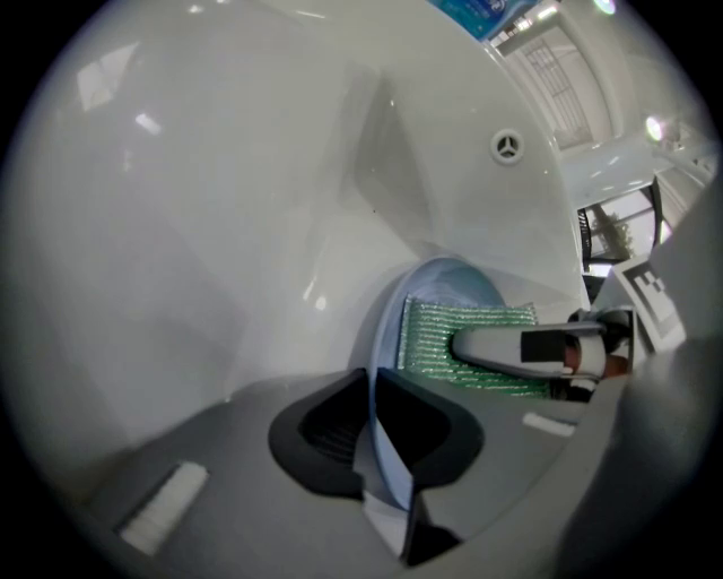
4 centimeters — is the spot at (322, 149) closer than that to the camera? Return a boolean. False
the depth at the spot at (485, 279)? About 18.1 centimeters.
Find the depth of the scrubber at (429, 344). The depth is 12.7 centimeters.
